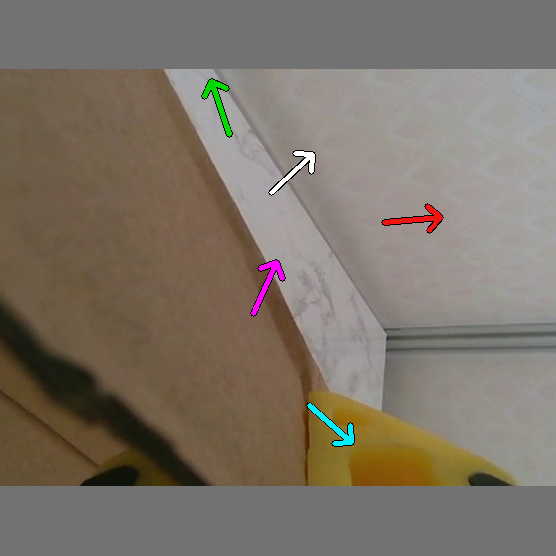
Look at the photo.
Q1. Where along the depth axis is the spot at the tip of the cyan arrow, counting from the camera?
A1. 0.072 metres.

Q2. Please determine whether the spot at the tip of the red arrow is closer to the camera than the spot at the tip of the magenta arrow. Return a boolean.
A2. False

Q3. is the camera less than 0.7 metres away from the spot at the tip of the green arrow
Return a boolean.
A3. True

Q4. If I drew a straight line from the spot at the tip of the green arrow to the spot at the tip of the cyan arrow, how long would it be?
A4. ~0.343 metres

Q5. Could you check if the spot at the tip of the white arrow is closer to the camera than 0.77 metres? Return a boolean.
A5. True

